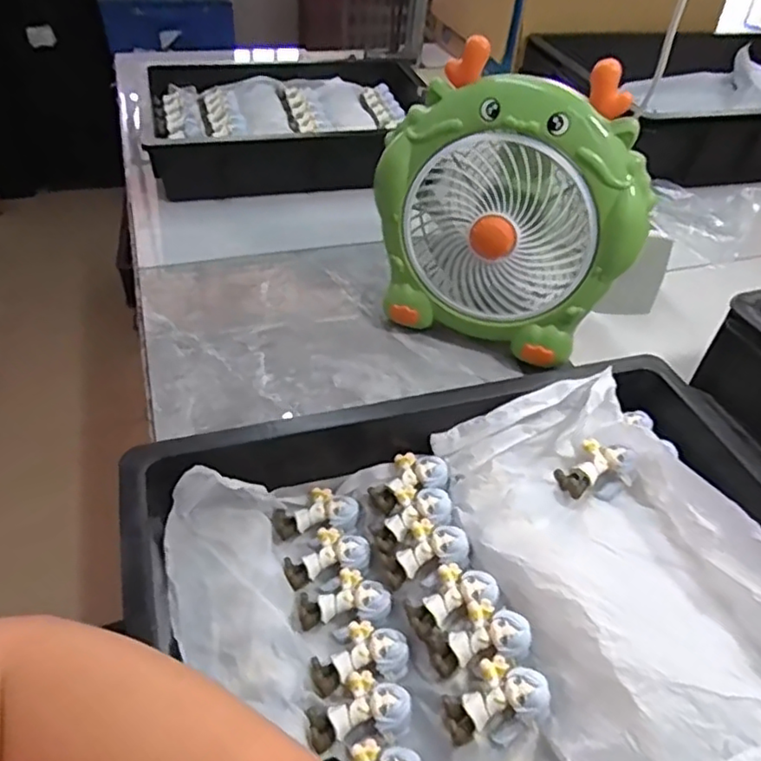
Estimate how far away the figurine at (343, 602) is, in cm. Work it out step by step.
Endpoints: (296, 607), (390, 593)
Real size ≈ 6.6 cm
Size in pixels = √((390 - 296)² + (607 - 593)²) = 95 px
Focal length ≈ 620 px
Distance from the camera = focal length × real size / size in pixels = 620 × 6.6 / 95 = 43.1 cm
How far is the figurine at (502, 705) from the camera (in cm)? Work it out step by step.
Endpoints: (442, 699), (550, 699)
Real size ≈ 6.3 cm
Size in pixels = 550 - 442 = 108 px
Distance from the camera = focal length × real size / size in pixels = 620 × 6.3 / 108 = 36.2 cm
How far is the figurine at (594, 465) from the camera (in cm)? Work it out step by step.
Endpoints: (553, 470), (623, 470)
Real size ≈ 5.3 cm
Size in pixels = 623 - 553 = 70 px
Distance from the camera = focal length × real size / size in pixels = 620 × 5.3 / 70 = 46.9 cm
